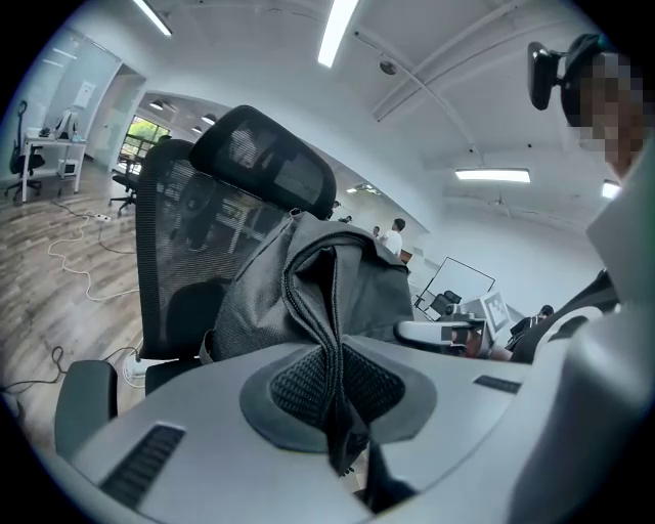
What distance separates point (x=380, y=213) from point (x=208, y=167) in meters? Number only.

4.45

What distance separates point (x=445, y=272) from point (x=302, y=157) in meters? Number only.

3.68

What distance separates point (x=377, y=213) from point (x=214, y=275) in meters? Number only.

4.45

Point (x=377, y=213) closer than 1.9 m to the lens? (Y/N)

N

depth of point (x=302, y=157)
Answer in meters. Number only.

0.35

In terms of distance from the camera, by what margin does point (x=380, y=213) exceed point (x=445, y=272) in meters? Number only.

1.27

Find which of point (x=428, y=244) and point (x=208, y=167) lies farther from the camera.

point (x=428, y=244)

